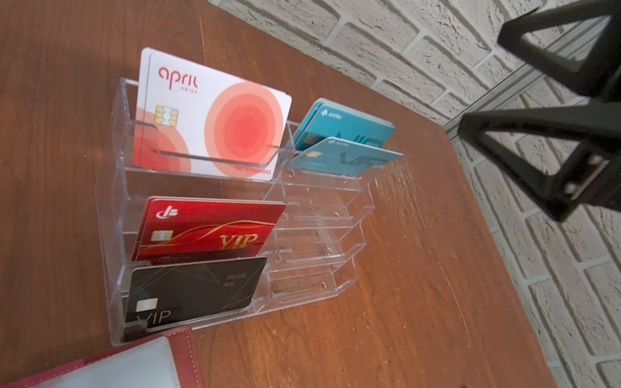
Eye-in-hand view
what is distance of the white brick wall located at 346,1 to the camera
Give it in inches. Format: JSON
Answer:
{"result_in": 18.5}
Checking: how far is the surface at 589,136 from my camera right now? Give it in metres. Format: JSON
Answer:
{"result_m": 0.156}
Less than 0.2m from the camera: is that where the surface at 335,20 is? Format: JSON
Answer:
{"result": false}
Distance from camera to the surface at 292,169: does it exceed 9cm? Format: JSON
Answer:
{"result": true}
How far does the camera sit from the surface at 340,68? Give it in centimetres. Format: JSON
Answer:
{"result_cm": 55.5}
